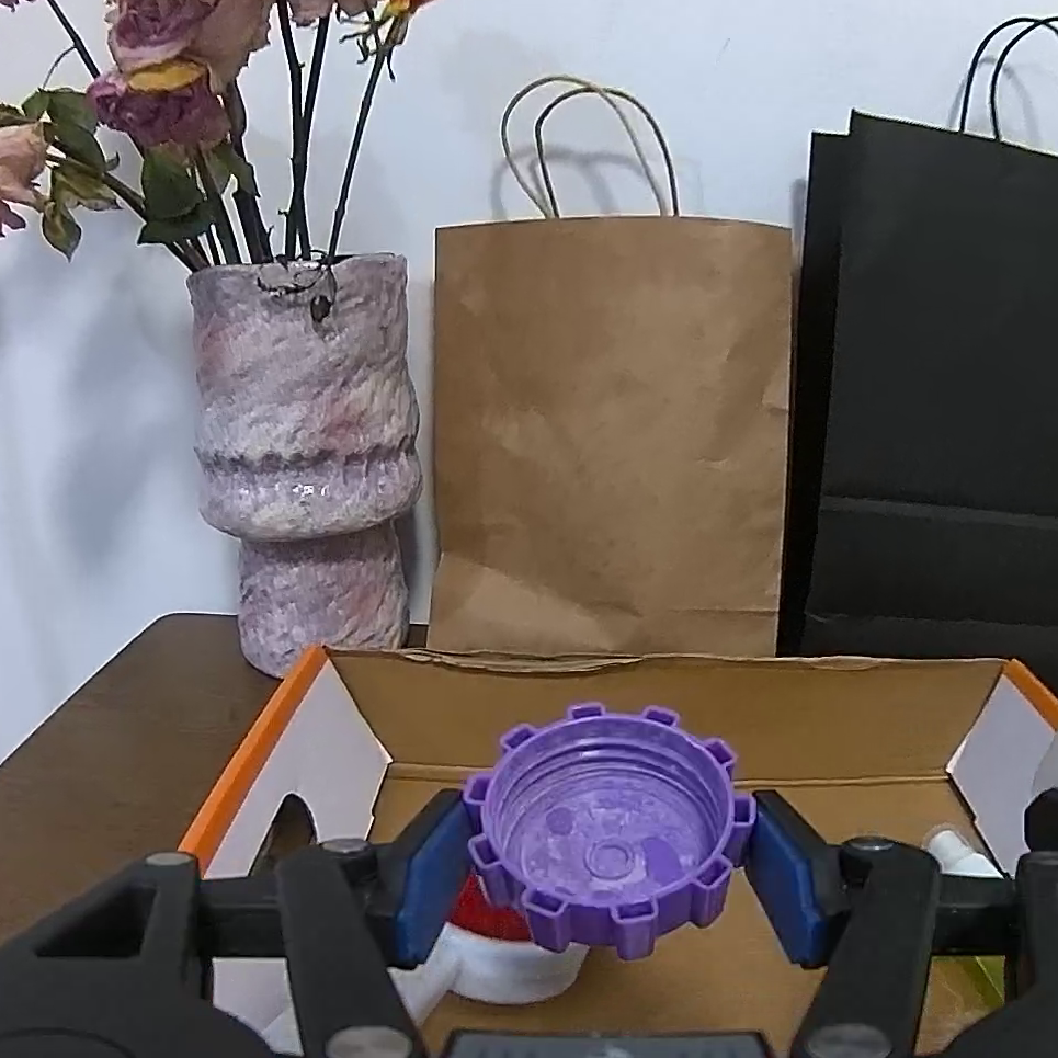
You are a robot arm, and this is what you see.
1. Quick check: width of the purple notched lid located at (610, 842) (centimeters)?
~4.8 centimeters
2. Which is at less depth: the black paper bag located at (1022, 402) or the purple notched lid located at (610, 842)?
the purple notched lid
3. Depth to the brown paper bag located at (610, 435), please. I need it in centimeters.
~43.8 centimeters
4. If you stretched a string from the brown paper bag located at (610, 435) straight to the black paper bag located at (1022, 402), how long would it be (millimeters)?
~223 millimeters
